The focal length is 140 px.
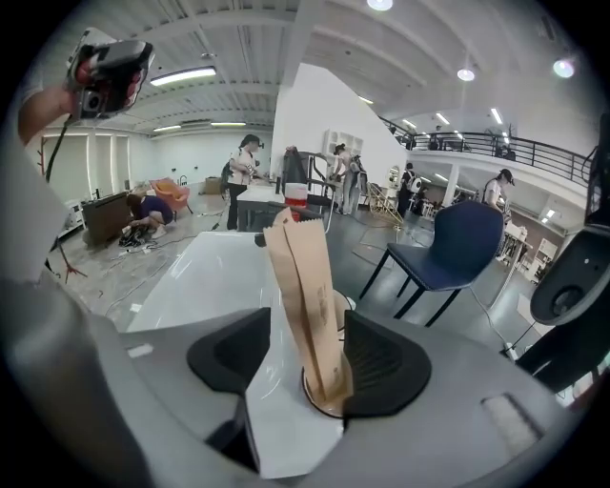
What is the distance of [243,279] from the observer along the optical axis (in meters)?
0.355

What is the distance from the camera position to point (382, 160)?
3662 millimetres

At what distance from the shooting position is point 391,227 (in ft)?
8.921

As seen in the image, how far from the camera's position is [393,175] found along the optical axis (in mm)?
3960

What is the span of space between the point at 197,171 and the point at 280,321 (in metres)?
6.488

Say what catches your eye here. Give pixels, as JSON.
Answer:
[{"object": "paper-wrapped toothbrush", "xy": [306, 287]}]

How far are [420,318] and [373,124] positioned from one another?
4.520 metres

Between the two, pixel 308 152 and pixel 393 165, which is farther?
pixel 393 165

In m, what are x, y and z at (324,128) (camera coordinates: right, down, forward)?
(0.346, -2.660, 2.913)

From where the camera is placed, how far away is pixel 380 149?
3.501 meters

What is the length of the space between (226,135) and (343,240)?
18.565 ft

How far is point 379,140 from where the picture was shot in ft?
11.101

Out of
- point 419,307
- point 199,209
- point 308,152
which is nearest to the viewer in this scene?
point 419,307

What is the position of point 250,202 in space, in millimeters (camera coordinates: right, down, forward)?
(-492, -306, 1113)

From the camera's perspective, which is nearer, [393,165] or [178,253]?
[178,253]

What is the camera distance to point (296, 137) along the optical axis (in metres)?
2.617

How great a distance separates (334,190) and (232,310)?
148.8 centimetres

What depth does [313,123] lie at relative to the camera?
270.3cm
